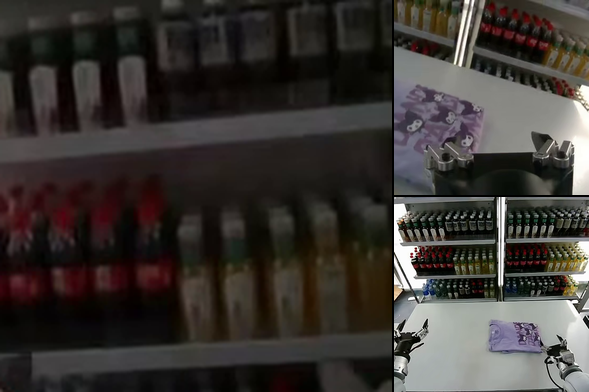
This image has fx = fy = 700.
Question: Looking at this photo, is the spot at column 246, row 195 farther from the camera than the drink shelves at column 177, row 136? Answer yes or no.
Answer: yes

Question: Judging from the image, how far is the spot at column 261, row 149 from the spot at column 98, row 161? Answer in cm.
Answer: 34.0 cm

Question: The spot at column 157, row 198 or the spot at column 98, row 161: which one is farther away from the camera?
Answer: the spot at column 98, row 161

